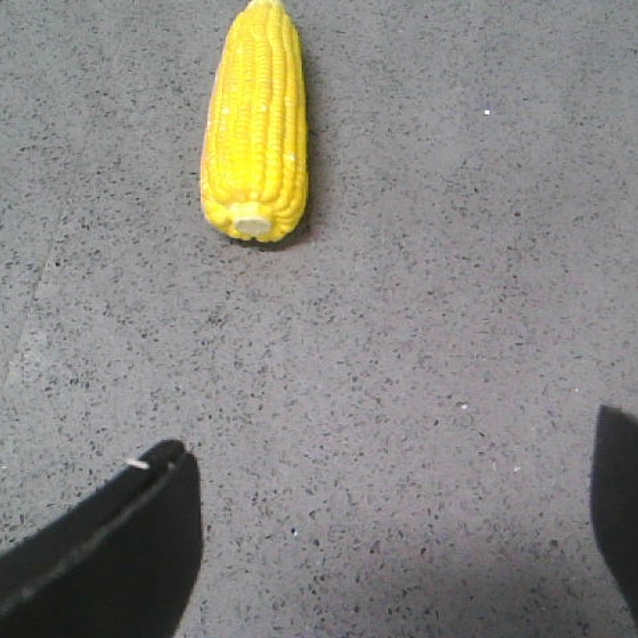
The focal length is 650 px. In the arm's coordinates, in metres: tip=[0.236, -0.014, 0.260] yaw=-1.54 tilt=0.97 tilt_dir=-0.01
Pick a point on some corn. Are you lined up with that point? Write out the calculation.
Corn: pixel (254, 180)
Going straight down, the gripper lands at: (385, 630)
Gap right in the image ≈ -0.061 m
Gap up in the image ≈ 0.179 m
Image right, in the arm's axes = (cos(yaw), sin(yaw)) = (cos(-1.54), sin(-1.54)) = (0.031, -1.000)
Image up, in the arm's axes = (-sin(yaw), cos(yaw)) = (1.000, 0.031)
Move = gap right · image right + gap up · image up = -0.061 · (0.031, -1.000) + 0.179 · (1.000, 0.031) = (0.177, 0.067) m
Target = tip + move = (0.236, -0.014) + (0.177, 0.067) = (0.413, 0.053) m
Length of the move = √(0.177² + 0.067²) = 0.189 m
Lined up (within 0.02 m)? 0.189 ≥ 0.02, so no
